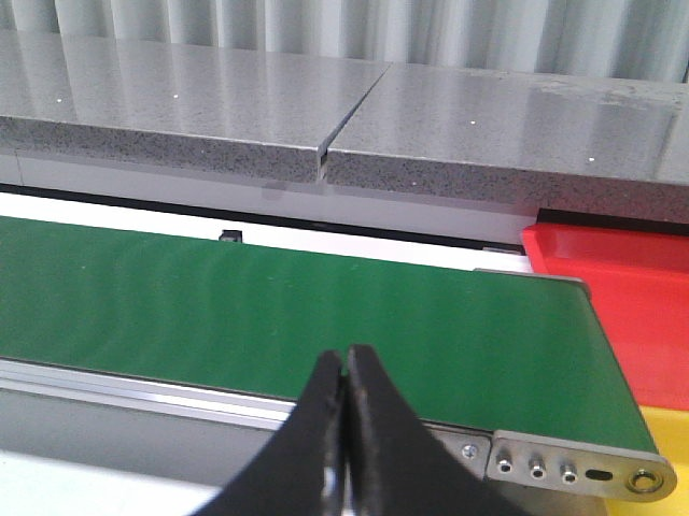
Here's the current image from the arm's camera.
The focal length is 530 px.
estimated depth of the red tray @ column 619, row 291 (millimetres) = 494
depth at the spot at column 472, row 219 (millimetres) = 549
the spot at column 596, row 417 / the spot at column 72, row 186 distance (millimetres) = 588
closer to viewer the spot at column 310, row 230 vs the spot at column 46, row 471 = spot at column 46, row 471
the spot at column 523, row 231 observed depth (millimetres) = 532
